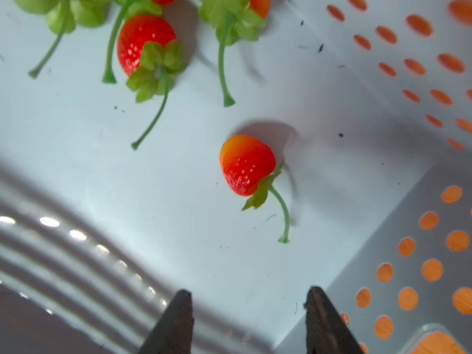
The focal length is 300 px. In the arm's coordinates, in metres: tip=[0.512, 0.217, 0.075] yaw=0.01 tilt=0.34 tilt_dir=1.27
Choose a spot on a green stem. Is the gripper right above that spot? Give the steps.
Green stem: pixel (284, 237)
Where the gripper would land: (241, 231)
Gap right in the image ≈ 0.021 m
Gap up in the image ≈ -0.003 m
Image right, in the arm's axes = (cos(yaw), sin(yaw)) = (cos(0.01), sin(0.01)) = (1.000, 0.010)
Image up, in the arm's axes = (-sin(yaw), cos(yaw)) = (-0.010, 1.000)
Move = gap right × image right + gap up × image up = 0.021 × (1.000, 0.010) + (-0.003) × (-0.010, 1.000) = (0.021, -0.003) m
Target = tip + move = (0.512, 0.217) + (0.021, -0.003) = (0.533, 0.214) m
Distance to move = √(0.021² + (-0.003)²) = 0.021 m
Lined up (within 0.02 m)? 0.021 ≥ 0.02, so no
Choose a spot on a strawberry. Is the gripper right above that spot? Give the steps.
Strawberry: pixel (252, 169)
Where the gripper would land: (241, 231)
Gap right in the image ≈ 0.003 m
Gap up in the image ≈ 0.032 m
Image right, in the arm's axes = (cos(yaw), sin(yaw)) = (cos(0.01), sin(0.01)) = (1.000, 0.010)
Image up, in the arm's axes = (-sin(yaw), cos(yaw)) = (-0.010, 1.000)
Move = gap right × image right + gap up × image up = 0.003 × (1.000, 0.010) + 0.032 × (-0.010, 1.000) = (0.003, 0.032) m
Target = tip + move = (0.512, 0.217) + (0.003, 0.032) = (0.515, 0.249) m
Distance to move = √(0.003² + 0.032²) = 0.032 m
Lined up (within 0.02 m)? 0.032 ≥ 0.02, so no
